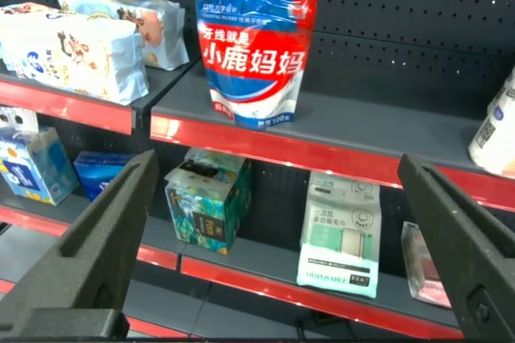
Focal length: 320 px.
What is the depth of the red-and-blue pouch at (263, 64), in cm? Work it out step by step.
True span ≈ 13.2 cm
Opposite edges: (204, 64), (305, 64)
Apparent span = 305 - 204 = 101 px
Depth = focal length * true span / apparent span = 320 * 13.2 / 101 = 41.8 cm
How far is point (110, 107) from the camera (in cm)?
46.7
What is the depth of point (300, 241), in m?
0.70
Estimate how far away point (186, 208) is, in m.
0.65
